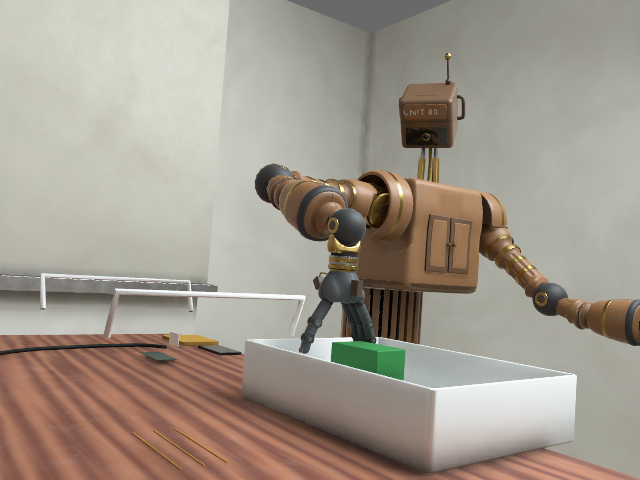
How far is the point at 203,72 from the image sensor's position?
99.69 inches

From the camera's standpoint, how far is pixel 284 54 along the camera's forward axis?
369.6 cm

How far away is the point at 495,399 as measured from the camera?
2.787 feet

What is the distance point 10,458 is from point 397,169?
10.747ft

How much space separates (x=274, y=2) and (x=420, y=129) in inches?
88.63

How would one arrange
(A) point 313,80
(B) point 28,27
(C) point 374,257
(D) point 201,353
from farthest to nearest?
(A) point 313,80
(B) point 28,27
(C) point 374,257
(D) point 201,353

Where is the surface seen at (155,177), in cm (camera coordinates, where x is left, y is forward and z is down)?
(66.5, 240.7, -25.2)

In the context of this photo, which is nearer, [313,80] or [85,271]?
[85,271]

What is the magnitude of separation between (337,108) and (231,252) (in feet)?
4.032

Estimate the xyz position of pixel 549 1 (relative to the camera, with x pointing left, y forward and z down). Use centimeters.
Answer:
(-116.0, 301.2, -120.6)

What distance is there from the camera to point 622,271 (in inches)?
102.43

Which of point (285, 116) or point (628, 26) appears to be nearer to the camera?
point (628, 26)

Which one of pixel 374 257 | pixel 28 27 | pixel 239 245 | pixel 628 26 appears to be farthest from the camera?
pixel 239 245

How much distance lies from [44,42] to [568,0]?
7.850ft

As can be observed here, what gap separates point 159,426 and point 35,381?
396mm

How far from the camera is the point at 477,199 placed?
1860 mm

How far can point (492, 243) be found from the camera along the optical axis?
1.879 meters

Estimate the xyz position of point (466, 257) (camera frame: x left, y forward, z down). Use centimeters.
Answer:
(-44.7, 181.8, 5.3)

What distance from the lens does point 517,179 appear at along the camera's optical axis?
10.082ft

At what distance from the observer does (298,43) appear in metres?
3.758

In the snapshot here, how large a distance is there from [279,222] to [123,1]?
5.451 ft

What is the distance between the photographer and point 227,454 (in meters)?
0.794

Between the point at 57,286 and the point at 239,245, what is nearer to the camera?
the point at 57,286
